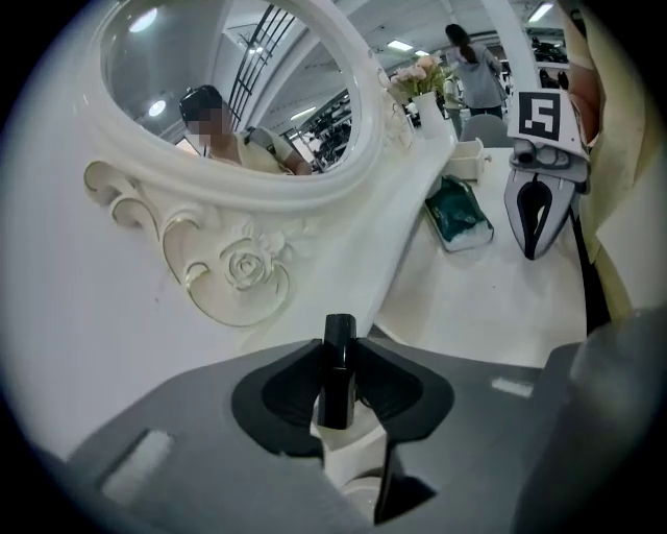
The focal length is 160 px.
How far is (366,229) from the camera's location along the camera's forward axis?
0.267 meters

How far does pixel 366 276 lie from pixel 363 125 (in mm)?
333

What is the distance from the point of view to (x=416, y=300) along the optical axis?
232 mm

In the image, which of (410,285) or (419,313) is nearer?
(419,313)

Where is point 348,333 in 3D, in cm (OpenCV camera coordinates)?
(0.9, 5.0, 10.5)

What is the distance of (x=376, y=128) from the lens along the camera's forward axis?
0.279m

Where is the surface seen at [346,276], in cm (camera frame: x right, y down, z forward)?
(1.5, 2.0, 22.1)

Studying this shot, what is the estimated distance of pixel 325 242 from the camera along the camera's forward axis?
0.872 feet

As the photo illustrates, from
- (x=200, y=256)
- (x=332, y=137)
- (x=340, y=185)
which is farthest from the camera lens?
(x=332, y=137)

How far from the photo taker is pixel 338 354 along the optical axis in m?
0.097

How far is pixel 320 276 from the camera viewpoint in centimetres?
25.5

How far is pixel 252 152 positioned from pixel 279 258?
59.7 centimetres

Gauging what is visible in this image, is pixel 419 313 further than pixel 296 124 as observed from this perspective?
No

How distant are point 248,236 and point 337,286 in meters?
0.136

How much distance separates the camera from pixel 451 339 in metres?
0.170

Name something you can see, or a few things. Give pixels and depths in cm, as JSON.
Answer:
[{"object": "pouch", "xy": [460, 213], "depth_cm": 22.9}, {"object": "small black makeup tube", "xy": [338, 367], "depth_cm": 9.4}]

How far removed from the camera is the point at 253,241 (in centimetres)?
18.7

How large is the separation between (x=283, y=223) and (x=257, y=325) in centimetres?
15.4
